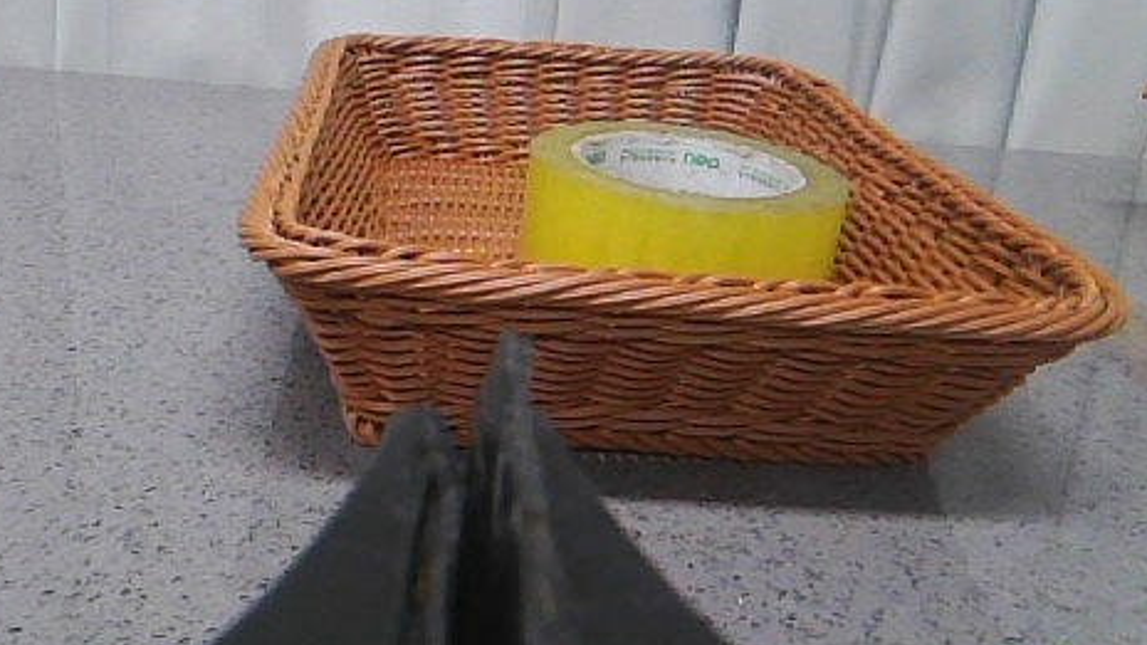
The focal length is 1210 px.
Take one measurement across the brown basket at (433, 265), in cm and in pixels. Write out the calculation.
Real size ≈ 24.2 cm
Opposite edges: (240, 232), (1107, 272)
Size in the image = √((1107 − 240)² + (272 − 232)²) = 868 px
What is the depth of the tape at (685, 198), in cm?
40.1
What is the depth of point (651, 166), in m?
0.466
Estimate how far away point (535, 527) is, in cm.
9.2
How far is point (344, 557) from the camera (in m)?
0.090
